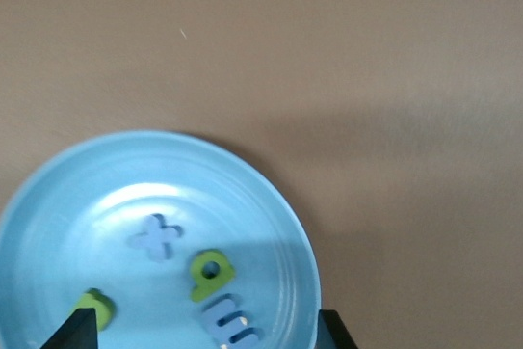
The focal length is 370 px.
Work out how far the gripper fingertips are from the blue plate at (26, 233). -> 13.7 cm.
how far is the green letter at (209, 274) in front of gripper along the direction its pointing -> 7.1 cm.
Homework: in the wrist camera image, how far above or below the gripper axis is the green letter at (209, 274)? -> 0.3 cm up.
